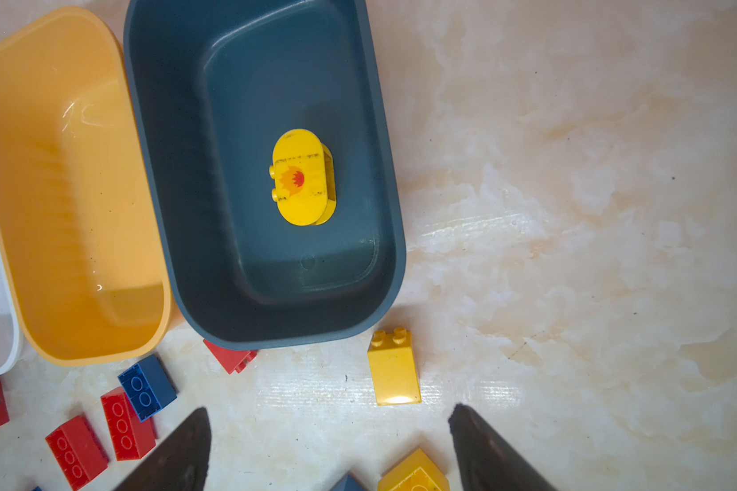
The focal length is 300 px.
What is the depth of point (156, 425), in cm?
31.3
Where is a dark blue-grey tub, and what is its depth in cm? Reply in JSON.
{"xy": [242, 71], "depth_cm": 25.0}
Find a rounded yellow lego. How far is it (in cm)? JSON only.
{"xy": [301, 170], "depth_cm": 21.0}
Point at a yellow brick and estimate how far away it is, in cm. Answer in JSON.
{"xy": [390, 359], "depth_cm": 21.1}
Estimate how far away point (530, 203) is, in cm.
20.8
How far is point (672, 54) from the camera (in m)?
0.182
